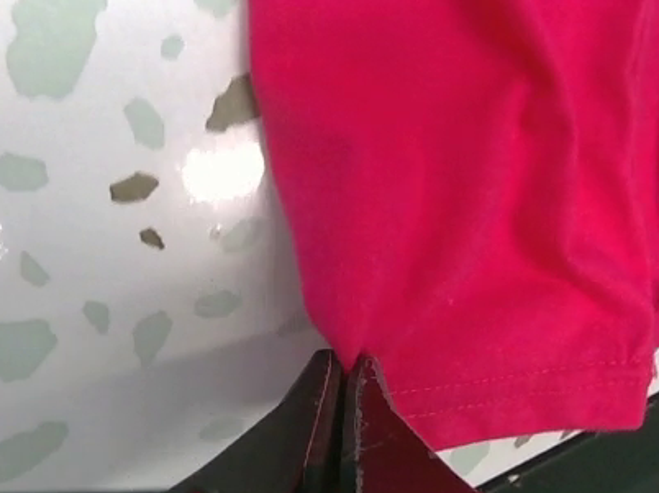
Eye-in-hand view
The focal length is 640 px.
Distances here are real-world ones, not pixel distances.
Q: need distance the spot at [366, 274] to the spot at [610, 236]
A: Around 80 millimetres, point to point.
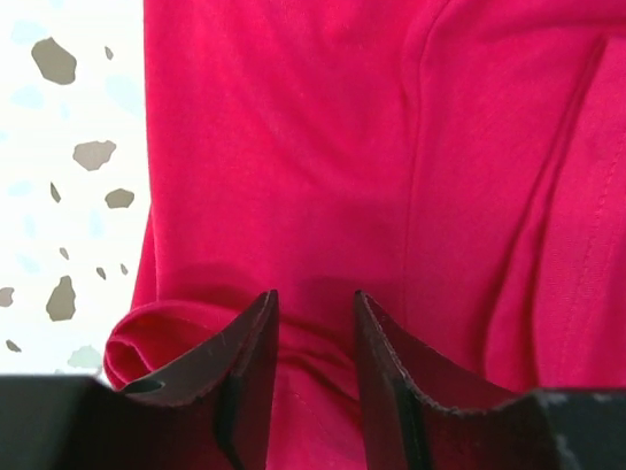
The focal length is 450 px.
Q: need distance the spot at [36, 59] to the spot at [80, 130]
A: Around 33 millimetres, point to point.
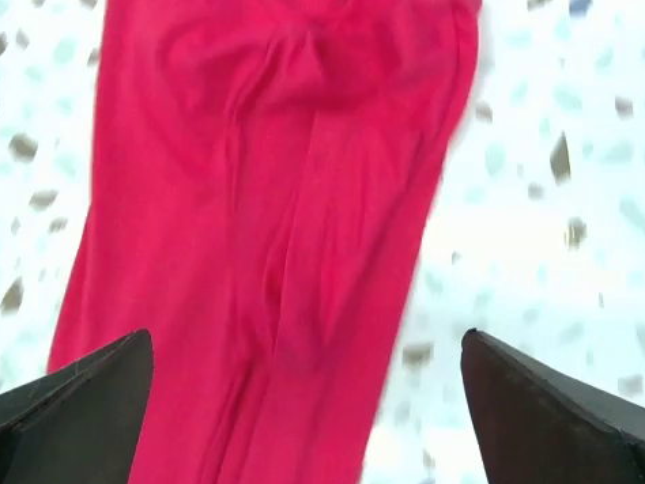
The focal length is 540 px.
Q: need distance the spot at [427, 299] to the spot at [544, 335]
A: Around 70 millimetres, point to point.
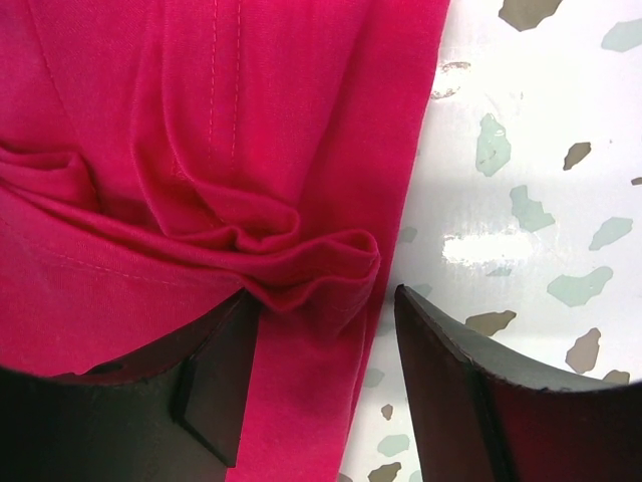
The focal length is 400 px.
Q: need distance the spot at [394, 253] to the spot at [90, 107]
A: Around 113 millimetres, point to point.
